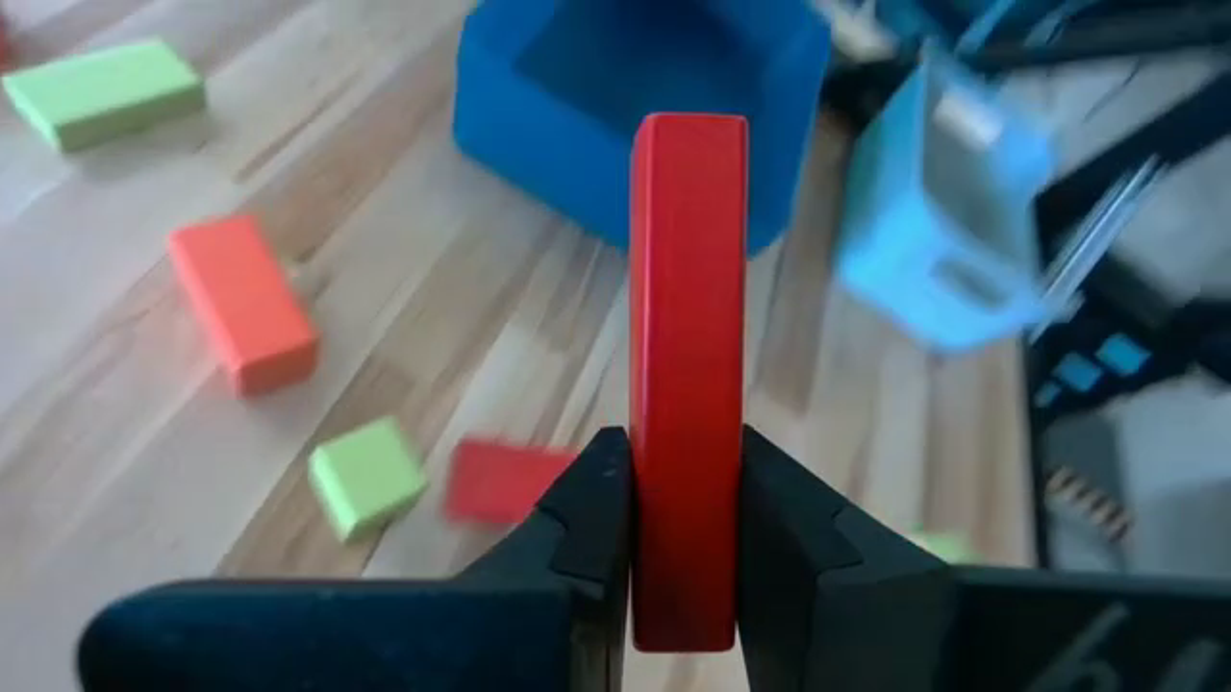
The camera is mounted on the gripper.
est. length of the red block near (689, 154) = 73 mm
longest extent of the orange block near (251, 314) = 65 mm
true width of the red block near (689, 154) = 15 mm
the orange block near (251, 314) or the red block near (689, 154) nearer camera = the red block
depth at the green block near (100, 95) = 249 mm
